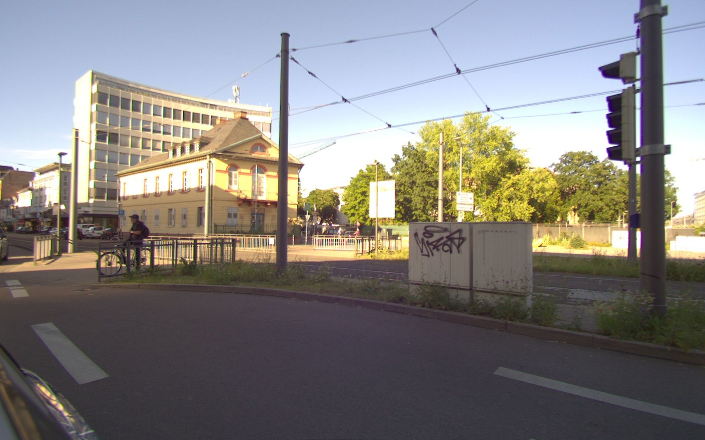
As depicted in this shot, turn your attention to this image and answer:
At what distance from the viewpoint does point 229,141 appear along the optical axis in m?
40.1

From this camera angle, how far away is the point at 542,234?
151 ft

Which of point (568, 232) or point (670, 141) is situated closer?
point (670, 141)

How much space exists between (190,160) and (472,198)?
2986 cm

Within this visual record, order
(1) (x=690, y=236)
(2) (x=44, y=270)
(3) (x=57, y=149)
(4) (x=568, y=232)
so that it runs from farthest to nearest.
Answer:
(4) (x=568, y=232) → (1) (x=690, y=236) → (3) (x=57, y=149) → (2) (x=44, y=270)

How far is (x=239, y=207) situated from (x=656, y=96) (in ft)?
123

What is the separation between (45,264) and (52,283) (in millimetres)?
4580

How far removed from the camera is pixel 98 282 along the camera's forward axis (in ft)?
26.5

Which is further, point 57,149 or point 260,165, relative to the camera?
point 260,165

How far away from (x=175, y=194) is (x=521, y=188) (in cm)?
5843

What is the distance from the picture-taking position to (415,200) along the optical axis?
63.9 metres

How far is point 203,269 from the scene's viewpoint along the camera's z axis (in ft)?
30.9

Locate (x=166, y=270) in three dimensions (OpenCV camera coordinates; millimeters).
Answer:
(-4853, 1352, 9838)

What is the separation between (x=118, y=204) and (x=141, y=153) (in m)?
17.4

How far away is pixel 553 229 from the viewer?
149ft

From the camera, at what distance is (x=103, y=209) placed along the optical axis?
208 ft

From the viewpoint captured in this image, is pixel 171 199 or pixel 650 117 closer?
pixel 650 117

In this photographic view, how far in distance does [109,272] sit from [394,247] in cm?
1469

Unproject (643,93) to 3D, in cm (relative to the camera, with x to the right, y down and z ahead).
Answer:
(385, -159, 477)

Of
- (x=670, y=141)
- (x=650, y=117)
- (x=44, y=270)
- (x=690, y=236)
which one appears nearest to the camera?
(x=670, y=141)

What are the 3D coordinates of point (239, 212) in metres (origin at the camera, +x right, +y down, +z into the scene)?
(-11.47, -0.65, 38.94)

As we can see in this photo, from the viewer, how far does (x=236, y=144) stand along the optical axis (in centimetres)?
3842

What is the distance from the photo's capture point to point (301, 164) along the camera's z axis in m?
42.6
